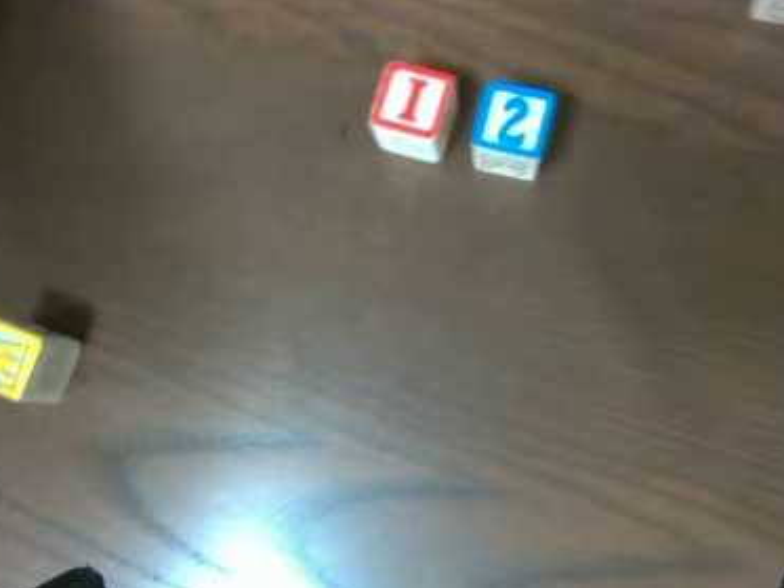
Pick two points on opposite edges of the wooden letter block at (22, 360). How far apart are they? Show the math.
Real span ≈ 3.2 cm
Edges: (10, 397), (33, 329)
Span in the image = sqrt((33 - 10)^2 + (397 - 329)^2) = 72 px
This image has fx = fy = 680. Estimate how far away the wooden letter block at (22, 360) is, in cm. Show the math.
Depth = focal length * real span / span in the image = 680 * 3.2 / 72 = 30.2 cm
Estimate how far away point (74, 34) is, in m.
0.34
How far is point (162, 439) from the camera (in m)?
0.32
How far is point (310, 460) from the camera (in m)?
0.32
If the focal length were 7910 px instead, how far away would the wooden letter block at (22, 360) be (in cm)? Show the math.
Depth = focal length * real span / span in the image = 7910 * 3.2 / 72 = 351.6 cm
